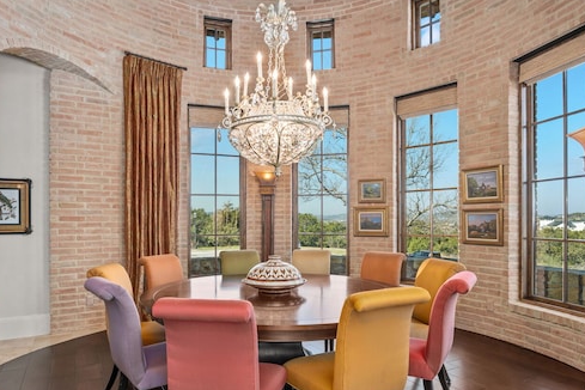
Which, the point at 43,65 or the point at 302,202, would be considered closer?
the point at 43,65

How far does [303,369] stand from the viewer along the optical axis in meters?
2.16

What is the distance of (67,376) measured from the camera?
3146 mm

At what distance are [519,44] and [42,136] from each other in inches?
194

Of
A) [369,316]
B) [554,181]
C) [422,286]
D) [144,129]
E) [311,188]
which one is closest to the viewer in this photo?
[369,316]

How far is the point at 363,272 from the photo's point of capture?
3848mm

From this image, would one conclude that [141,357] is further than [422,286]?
No

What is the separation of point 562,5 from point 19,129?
529cm

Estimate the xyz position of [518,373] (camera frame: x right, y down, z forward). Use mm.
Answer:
(1799, 1431, 3289)

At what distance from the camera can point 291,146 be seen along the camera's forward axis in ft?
10.1

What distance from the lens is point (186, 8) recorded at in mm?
5333

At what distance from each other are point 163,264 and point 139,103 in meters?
2.22

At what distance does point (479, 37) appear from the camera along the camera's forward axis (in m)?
4.53

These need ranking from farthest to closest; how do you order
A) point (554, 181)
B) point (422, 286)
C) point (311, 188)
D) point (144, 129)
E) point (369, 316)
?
point (311, 188)
point (144, 129)
point (554, 181)
point (422, 286)
point (369, 316)

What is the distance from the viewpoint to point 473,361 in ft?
11.6

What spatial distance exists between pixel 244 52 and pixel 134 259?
3.08 m

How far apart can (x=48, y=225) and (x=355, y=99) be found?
157 inches

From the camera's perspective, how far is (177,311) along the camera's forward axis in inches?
65.5

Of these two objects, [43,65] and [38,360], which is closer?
[38,360]

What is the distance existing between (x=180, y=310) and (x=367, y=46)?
15.5 ft

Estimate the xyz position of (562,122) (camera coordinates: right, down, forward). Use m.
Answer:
(2.44, -0.65, 3.87)

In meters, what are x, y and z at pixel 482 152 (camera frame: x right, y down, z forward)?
(2.00, -0.44, 4.46)

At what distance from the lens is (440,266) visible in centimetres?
301
